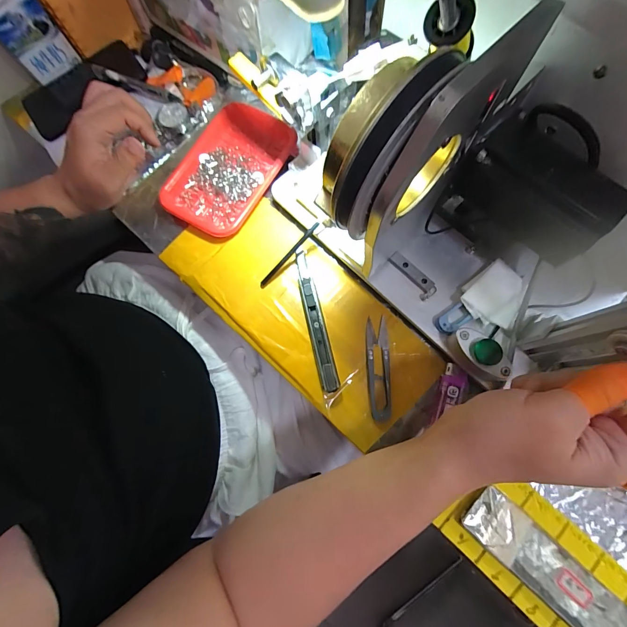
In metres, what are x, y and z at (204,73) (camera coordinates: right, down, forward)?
(-0.158, -0.347, 0.460)

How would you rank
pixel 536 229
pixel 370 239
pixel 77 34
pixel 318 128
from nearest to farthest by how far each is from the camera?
pixel 370 239 < pixel 536 229 < pixel 318 128 < pixel 77 34

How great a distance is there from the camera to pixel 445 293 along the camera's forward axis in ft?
1.067

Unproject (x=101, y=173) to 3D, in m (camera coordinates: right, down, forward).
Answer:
(-0.231, -0.152, 0.347)

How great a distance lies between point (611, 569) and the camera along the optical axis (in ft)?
0.856

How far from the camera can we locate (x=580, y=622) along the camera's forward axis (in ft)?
0.806

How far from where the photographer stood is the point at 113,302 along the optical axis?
0.400 meters

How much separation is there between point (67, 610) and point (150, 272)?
1.159ft

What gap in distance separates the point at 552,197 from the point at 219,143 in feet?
1.241

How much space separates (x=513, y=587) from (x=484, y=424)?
0.179 metres

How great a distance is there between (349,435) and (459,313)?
164mm

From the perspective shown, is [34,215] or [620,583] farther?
[34,215]

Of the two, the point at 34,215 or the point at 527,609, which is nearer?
the point at 527,609

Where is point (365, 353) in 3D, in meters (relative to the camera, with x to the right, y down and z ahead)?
(0.054, 0.041, 0.330)

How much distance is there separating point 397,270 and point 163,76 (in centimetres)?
44.6

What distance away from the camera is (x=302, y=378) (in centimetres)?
32.3

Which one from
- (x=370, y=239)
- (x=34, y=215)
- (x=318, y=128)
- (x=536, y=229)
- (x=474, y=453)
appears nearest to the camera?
(x=474, y=453)

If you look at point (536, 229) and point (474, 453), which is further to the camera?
point (536, 229)

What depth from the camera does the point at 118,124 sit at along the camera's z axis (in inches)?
13.64

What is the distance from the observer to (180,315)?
16.01 inches

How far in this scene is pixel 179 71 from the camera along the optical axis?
17.53 inches

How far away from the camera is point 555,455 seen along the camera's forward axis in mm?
179

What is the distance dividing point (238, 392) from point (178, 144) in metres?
0.346
